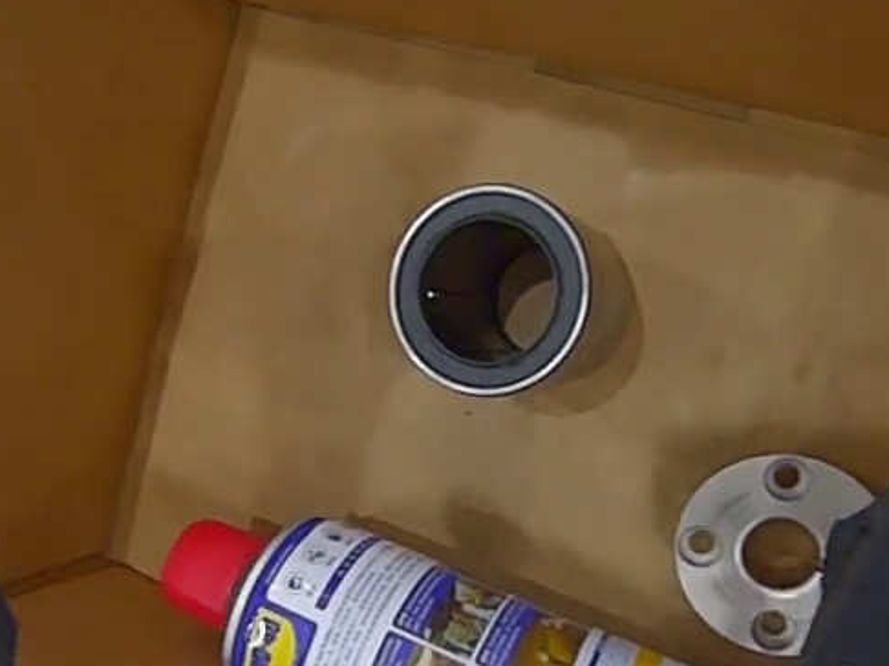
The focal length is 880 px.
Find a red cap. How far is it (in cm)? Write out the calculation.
Position in the image: (211, 571)
Edge pixels: (184, 610), (230, 526)
Apparent span = √((230 - 184)² + (610 - 526)²) = 96 px
True span ≈ 3.0 cm
Distance from the camera = focal length · true span / apparent span = 880 · 3.0 / 96 = 27.5 cm
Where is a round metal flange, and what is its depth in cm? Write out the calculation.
Position in the image: (743, 553)
Edge pixels: (715, 633), (798, 454)
Apparent span = √((798 - 715)² + (633 - 454)²) = 197 px
True span ≈ 5.5 cm
Distance from the camera = focal length · true span / apparent span = 880 · 5.5 / 197 = 24.6 cm
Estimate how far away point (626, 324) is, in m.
0.27
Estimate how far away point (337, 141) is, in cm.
29.7
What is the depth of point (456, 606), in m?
0.25
